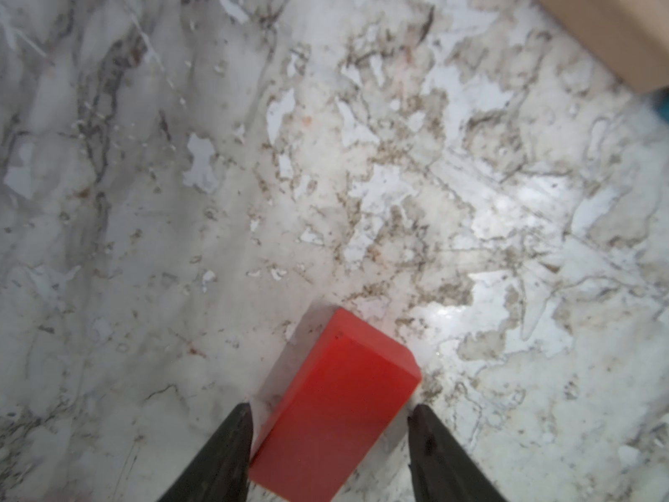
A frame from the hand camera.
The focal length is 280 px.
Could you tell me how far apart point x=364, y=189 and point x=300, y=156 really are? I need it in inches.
0.9 inches
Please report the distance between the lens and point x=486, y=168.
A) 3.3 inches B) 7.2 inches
A) 3.3 inches
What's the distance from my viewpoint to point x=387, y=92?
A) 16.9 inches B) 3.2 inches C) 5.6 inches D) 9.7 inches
B) 3.2 inches
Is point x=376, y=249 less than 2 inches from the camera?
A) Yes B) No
B) No
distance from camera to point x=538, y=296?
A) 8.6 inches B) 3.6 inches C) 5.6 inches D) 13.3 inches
B) 3.6 inches
